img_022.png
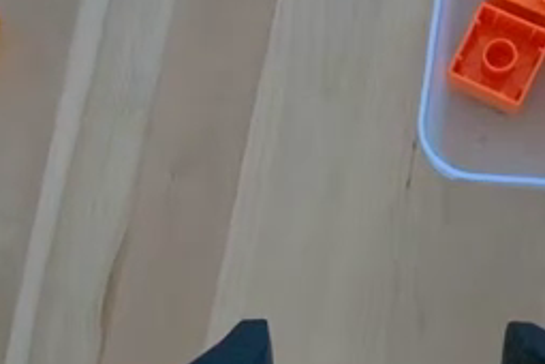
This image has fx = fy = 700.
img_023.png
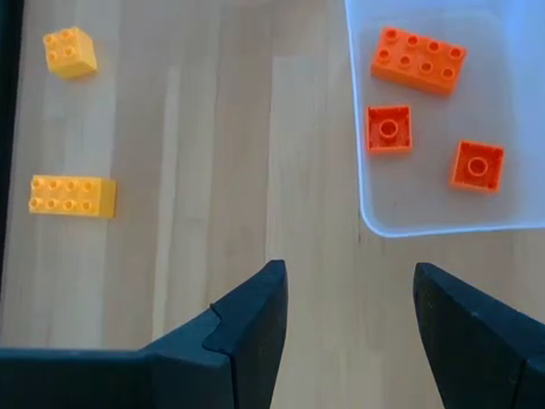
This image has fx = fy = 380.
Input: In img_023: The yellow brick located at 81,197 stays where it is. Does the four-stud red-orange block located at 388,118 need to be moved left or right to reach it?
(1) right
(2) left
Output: (2)
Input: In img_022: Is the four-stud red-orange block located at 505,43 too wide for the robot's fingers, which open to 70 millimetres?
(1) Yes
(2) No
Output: (2)
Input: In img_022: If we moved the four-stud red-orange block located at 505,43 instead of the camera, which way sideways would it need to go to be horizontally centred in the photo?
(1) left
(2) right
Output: (1)
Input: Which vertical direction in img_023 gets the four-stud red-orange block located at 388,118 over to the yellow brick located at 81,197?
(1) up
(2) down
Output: (2)
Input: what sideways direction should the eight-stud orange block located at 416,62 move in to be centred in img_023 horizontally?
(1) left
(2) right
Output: (1)
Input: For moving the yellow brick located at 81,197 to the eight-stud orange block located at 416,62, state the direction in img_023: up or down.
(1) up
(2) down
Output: (1)
